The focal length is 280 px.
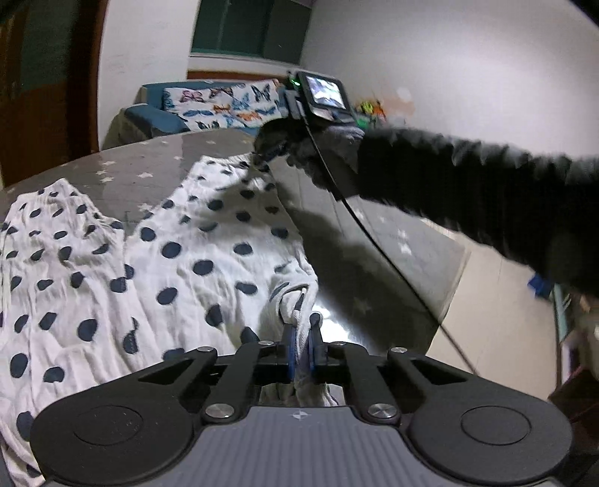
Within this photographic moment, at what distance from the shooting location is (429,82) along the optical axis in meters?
2.235

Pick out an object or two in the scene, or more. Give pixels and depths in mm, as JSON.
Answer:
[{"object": "polka-dot trousers", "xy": [195, 259], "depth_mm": 265}]

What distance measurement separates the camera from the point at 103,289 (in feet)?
0.673

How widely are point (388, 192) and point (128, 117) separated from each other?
185.9 centimetres

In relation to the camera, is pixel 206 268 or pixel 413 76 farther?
pixel 413 76

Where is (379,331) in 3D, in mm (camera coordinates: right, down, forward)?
(70, 62, 240)

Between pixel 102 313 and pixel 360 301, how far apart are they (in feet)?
0.786

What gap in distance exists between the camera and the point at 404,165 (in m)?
0.268

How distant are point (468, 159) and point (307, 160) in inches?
7.71

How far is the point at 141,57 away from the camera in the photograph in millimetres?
1401

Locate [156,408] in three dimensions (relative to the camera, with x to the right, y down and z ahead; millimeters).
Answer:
(-36, 36, 55)

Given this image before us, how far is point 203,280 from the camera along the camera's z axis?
24.6 centimetres

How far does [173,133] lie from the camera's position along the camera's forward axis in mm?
1257

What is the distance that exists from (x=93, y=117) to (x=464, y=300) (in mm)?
2795

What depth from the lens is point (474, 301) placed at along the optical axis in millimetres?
1393

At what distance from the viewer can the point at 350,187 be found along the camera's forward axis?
0.320 metres

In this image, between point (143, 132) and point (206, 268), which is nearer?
point (206, 268)

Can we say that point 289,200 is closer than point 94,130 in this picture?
Yes
